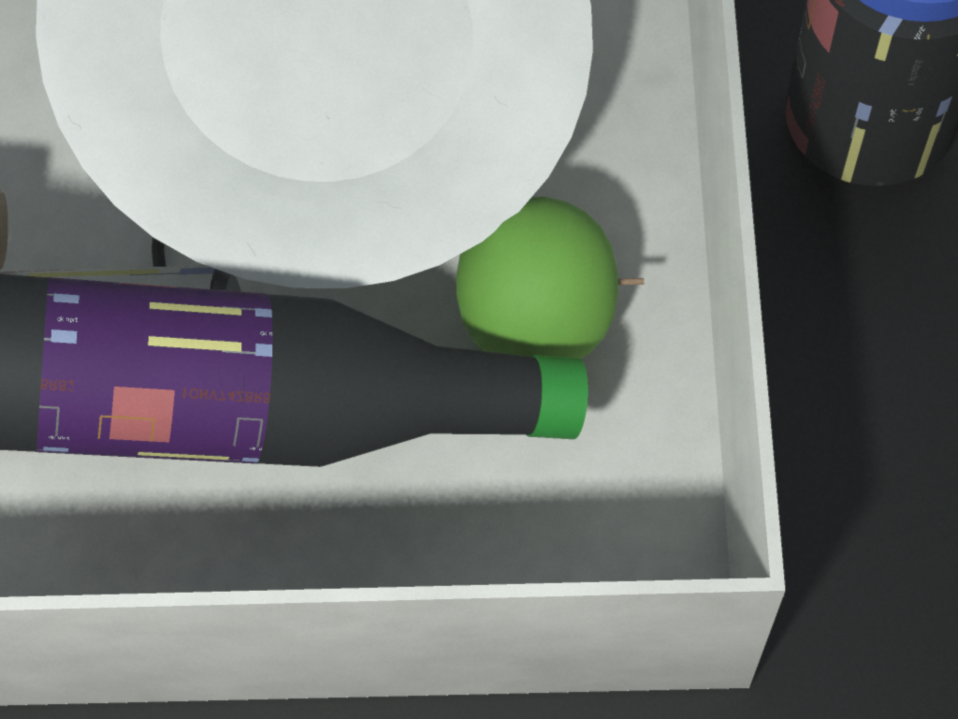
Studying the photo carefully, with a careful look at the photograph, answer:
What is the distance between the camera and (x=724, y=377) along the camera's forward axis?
684mm

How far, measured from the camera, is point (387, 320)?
2.415ft

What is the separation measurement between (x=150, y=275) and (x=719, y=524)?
0.236 meters

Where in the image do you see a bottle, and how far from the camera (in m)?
(250, 377), 0.607 m

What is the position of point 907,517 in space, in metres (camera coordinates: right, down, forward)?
(0.165, 0.061, 0.696)

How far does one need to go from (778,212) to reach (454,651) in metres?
0.249

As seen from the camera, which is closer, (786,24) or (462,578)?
(462,578)

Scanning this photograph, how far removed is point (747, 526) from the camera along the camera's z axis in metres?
0.620

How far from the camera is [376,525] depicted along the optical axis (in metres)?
0.699

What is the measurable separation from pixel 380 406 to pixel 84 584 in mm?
154

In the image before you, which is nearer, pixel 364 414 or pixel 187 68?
pixel 364 414

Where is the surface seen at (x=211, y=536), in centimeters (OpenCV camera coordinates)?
(-10.3, 6.9, 70.0)

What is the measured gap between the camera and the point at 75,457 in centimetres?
71.7

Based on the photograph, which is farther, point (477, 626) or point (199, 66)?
point (199, 66)

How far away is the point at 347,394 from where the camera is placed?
2.021ft

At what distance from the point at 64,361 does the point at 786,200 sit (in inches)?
12.52

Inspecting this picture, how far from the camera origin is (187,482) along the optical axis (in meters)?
0.710

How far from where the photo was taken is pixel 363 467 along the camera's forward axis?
710 millimetres
